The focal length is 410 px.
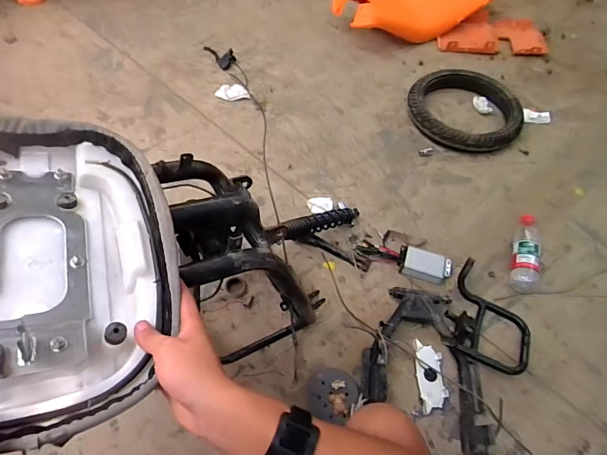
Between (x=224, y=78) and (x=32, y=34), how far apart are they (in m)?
0.72

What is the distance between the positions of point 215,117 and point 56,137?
0.84 meters

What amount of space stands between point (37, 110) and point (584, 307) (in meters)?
1.58

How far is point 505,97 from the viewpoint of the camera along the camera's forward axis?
1.17m

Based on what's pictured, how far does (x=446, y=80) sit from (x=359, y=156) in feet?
1.24

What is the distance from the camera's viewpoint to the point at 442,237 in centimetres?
108.0

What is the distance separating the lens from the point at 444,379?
2.824 feet

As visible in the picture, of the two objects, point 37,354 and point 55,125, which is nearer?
point 37,354

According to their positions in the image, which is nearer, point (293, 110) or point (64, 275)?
point (64, 275)

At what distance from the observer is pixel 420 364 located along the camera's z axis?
33.94 inches

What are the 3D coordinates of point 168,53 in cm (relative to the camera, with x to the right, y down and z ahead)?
(-48.1, -61.9, 145.0)

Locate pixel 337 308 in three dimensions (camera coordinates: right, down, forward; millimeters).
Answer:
(81, 194, 971)

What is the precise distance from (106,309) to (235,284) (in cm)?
56.8

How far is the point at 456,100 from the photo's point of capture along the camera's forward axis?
4.206 feet

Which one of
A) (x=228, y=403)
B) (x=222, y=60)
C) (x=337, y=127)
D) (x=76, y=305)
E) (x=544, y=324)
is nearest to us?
(x=228, y=403)

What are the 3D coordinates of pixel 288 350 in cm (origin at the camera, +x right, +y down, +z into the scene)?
(-3.4, 27.5, 90.7)

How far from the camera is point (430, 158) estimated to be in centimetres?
119.3

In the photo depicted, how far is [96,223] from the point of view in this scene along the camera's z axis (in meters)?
0.48

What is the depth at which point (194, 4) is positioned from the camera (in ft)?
5.25

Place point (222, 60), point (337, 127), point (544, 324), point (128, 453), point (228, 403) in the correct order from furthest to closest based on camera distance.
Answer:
point (222, 60) > point (337, 127) > point (544, 324) > point (128, 453) > point (228, 403)

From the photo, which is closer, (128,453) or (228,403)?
(228,403)

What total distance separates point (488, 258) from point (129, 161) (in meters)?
0.86

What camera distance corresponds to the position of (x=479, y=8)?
138.4 cm
